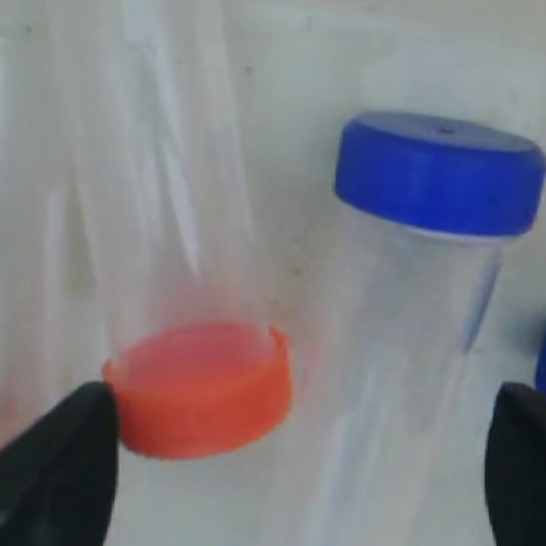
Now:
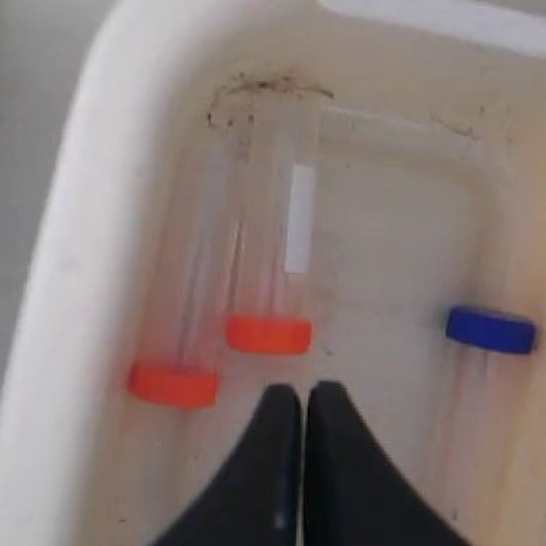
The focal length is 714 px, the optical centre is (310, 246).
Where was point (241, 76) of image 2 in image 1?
out of view
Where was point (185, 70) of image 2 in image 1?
out of view
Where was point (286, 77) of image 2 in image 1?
out of view
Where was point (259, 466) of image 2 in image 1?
on the gripper
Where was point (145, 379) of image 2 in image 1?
out of view
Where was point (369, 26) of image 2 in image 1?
out of view
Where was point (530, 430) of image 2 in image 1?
out of view
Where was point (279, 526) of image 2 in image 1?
on the gripper
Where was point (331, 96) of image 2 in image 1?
out of view
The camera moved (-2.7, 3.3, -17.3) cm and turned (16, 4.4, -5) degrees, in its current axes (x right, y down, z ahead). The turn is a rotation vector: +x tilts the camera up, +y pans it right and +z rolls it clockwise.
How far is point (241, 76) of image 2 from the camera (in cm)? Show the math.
Match in image 1: out of view, so can't triangulate
Depth ≈ 29.6 cm
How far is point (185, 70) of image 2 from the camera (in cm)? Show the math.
Match in image 1: out of view, so can't triangulate
Depth ≈ 25.0 cm
